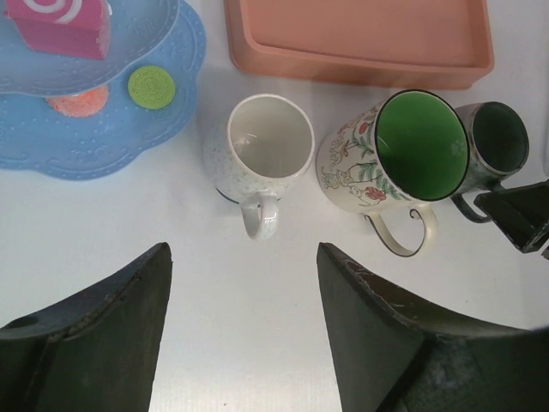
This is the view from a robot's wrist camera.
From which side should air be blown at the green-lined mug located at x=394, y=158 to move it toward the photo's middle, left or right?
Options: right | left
right
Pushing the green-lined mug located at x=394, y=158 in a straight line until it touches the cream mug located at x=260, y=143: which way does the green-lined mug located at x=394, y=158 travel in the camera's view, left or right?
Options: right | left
left
